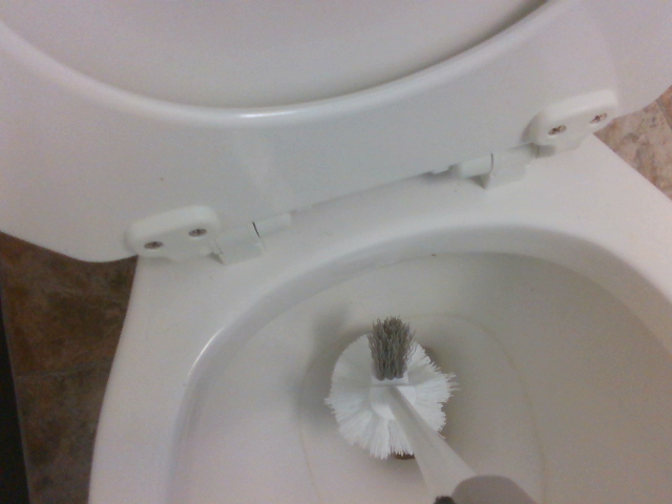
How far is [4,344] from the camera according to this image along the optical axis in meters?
0.64

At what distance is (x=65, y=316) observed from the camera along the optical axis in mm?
646

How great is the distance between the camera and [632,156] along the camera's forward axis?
73.2cm

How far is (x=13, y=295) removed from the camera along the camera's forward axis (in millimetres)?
651

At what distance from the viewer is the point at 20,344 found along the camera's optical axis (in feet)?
2.09

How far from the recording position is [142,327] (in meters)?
0.29

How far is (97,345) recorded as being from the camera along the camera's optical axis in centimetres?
63.6

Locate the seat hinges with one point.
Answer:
[172, 231]

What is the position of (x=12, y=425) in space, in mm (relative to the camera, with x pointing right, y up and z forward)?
(-308, -172, 608)

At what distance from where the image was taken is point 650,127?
29.35 inches
